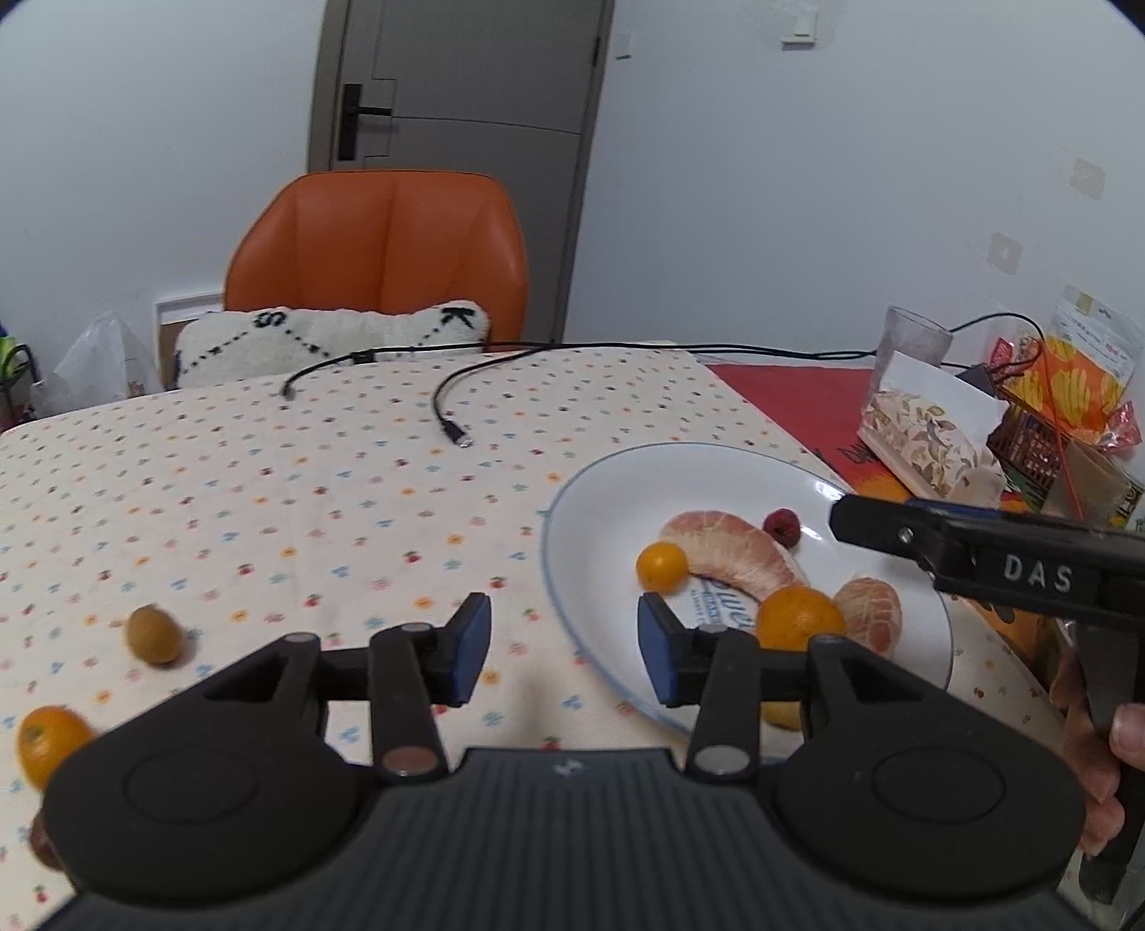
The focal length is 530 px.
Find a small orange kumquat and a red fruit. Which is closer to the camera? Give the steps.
Small orange kumquat: at (663, 566), depth ≈ 24.7 cm
Red fruit: at (782, 527), depth ≈ 28.0 cm
Depths: 24.7 < 28.0
Answer: small orange kumquat
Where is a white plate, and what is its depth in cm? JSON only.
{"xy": [716, 459], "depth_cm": 31.1}
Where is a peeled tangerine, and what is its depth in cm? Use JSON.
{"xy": [870, 613], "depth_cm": 22.4}
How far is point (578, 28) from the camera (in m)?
1.244
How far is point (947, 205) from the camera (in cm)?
61.0
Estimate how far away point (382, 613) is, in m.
0.226
